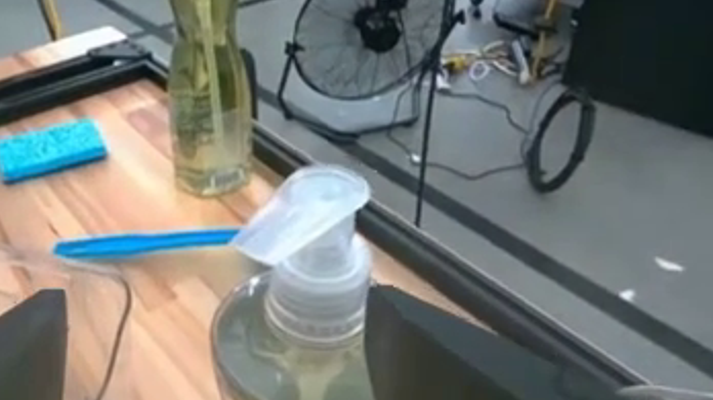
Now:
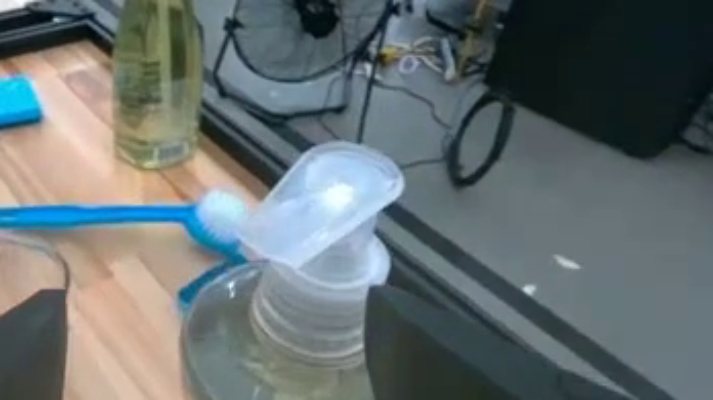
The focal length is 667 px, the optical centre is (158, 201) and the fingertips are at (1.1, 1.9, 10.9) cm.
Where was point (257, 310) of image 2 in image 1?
[269, 308]
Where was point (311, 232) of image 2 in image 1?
[294, 238]
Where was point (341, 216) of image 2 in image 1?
[317, 222]
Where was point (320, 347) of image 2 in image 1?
[321, 333]
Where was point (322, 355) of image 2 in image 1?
[325, 340]
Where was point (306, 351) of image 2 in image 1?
[310, 338]
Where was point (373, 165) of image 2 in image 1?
[346, 178]
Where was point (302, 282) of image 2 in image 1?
[297, 279]
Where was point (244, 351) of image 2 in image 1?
[263, 344]
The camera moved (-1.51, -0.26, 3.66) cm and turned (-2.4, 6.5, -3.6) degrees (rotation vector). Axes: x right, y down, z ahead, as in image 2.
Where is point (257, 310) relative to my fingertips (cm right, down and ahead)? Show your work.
Match in image 1: (269, 308)
Lens distortion: small
Without the rotation = (269, 308) rotated by (2.4, -6.5, 3.6) degrees = (186, 283)
Disparity in x = 186 − 257 = -71 px
Pixels from centre = 186 − 158 = 28 px
Depth = (focal length × move right − pixels from centre × move ahead) / disparity = (667 × (-1.51) − 28 × 3.66) / (-71) = (-1007.17 − 102.48) / (-71) = -1109.65 / (-71) = 15.6 cm
Right of the camera = (x − centre x) × depth / focal length = (257 − 158) × 15.6 / 667 = 2.3 cm
Down from the camera = (y − centre y) × depth / focal length = (310 − 201) × 15.6 / 667 = 2.5 cm
Offset = (right, down, depth) − fingertips = (2.3, 2.5, 15.6) − (1.1, 1.9, 10.9) = (1.2, 0.6, 4.7) cm
Between the fingers? no
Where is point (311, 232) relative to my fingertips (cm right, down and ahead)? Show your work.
Match in image 1: (294, 238)
Lens distortion: small
Without the rotation = (294, 238) rotated by (2.4, -6.5, 3.6) degrees = (215, 216)
Disparity in x = 215 − 311 = -96 px
Pixels from centre = 215 − 158 = 57 px
Depth = (focal length × move right − pixels from centre × move ahead) / disparity = (667 × (-1.51) − 57 × 3.66) / (-96) = (-1007.17 − 208.62) / (-96) = -1215.79 / (-96) = 12.7 cm
Right of the camera = (x − centre x) × depth / focal length = (311 − 158) × 12.7 / 667 = 2.9 cm
Down from the camera = (y − centre y) × depth / focal length = (232 − 201) × 12.7 / 667 = 0.6 cm
Offset = (right, down, depth) − fingertips = (2.9, 0.6, 12.7) − (1.1, 1.9, 10.9) = (1.8, -1.3, 1.8) cm
Between the fingers? no
